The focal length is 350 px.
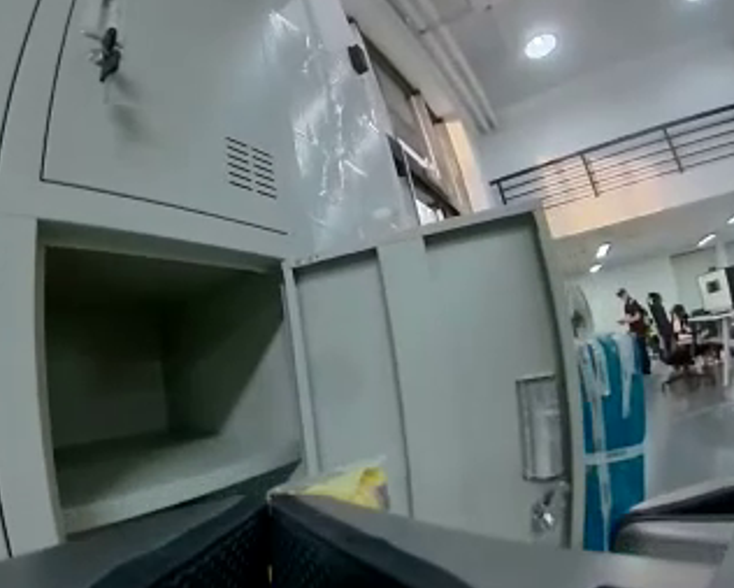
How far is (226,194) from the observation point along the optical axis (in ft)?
1.026

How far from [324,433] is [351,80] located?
0.848 metres

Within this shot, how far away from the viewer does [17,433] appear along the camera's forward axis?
0.123 m

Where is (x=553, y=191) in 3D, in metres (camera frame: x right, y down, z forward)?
(3.241, -1.739, 5.993)

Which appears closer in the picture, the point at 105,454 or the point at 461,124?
the point at 105,454

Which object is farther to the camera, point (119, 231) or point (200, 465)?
point (200, 465)

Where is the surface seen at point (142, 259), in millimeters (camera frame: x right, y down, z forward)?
(-183, -33, 251)

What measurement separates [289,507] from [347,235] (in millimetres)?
527

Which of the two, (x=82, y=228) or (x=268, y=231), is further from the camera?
(x=268, y=231)

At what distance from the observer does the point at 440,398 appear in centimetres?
31.3

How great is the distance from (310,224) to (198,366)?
0.305 meters

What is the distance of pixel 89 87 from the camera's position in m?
0.206

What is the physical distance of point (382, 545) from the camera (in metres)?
0.070

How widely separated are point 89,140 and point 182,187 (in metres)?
0.087

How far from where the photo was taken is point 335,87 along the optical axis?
0.741 m

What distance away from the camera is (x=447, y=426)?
307 millimetres

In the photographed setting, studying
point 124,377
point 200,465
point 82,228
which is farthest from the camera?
point 124,377

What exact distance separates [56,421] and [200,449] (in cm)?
28.4

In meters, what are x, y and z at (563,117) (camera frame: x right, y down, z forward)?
(3.555, -3.057, 5.893)

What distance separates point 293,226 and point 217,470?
27.5cm

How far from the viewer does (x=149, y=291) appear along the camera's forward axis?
421mm

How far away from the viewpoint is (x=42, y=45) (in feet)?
0.566

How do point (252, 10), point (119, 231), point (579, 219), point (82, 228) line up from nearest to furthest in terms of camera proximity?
point (82, 228)
point (119, 231)
point (252, 10)
point (579, 219)
